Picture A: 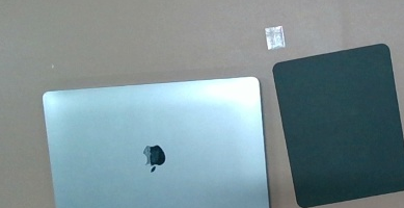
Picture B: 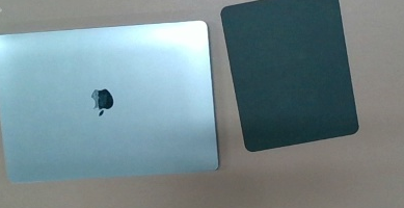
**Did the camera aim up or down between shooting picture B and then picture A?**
up

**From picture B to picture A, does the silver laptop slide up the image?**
no

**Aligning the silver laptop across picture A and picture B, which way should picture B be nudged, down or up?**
down

